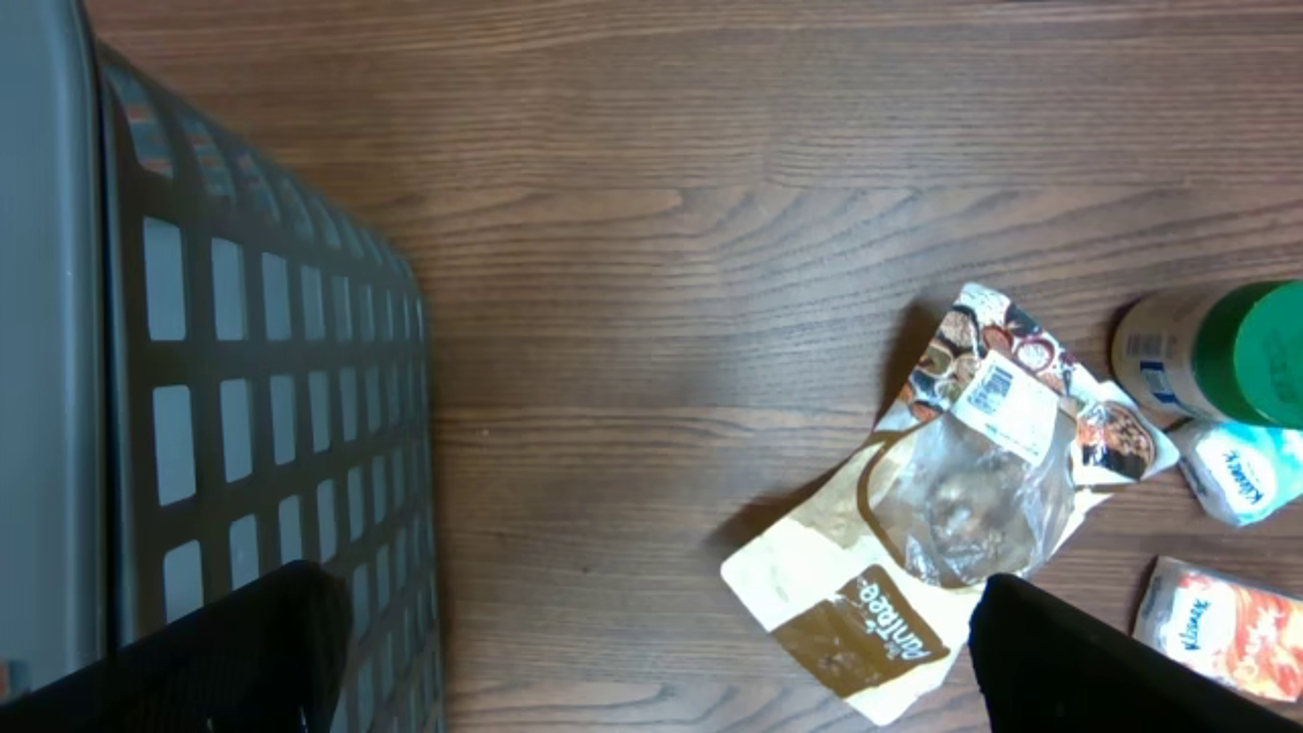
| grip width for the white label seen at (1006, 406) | 49 mm |
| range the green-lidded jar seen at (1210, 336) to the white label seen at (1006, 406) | 88 mm |
